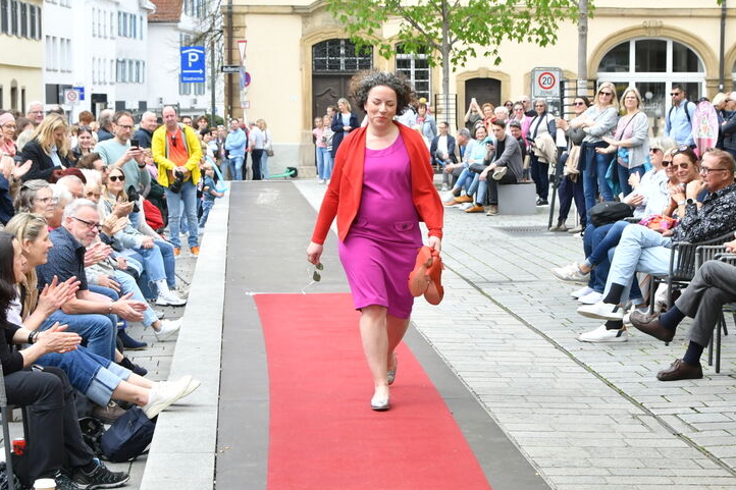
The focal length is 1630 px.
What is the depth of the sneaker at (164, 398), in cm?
793.0
